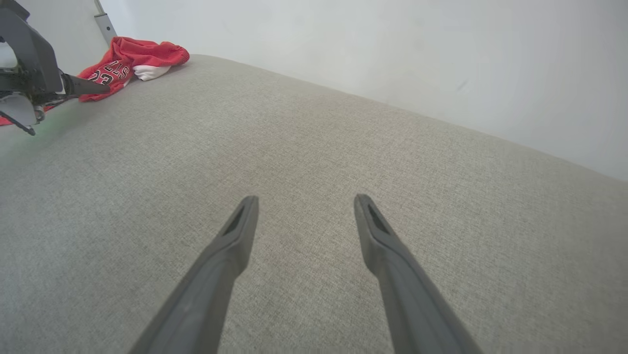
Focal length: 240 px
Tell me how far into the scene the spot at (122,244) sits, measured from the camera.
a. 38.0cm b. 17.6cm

b

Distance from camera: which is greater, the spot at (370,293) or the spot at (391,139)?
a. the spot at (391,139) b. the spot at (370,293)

a

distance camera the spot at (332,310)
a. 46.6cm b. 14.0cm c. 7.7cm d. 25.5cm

b

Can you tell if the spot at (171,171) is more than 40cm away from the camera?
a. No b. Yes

a

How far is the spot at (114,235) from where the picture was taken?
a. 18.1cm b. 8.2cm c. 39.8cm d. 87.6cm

a

